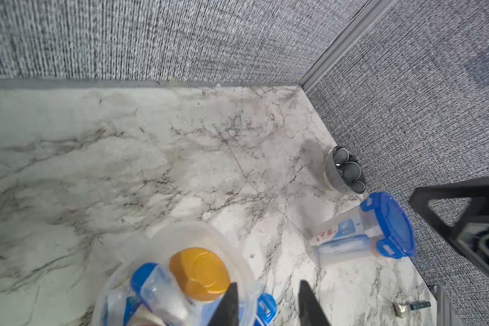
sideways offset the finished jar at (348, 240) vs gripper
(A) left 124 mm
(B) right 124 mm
B
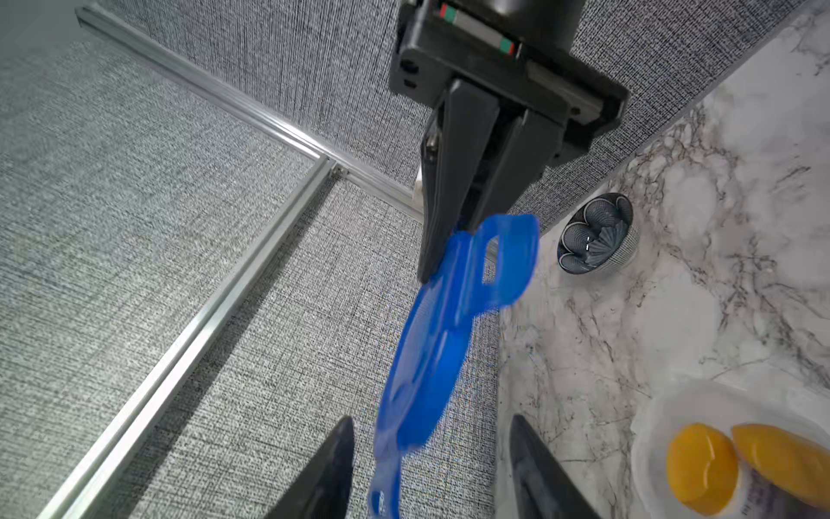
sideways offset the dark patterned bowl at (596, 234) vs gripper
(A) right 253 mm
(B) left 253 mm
A
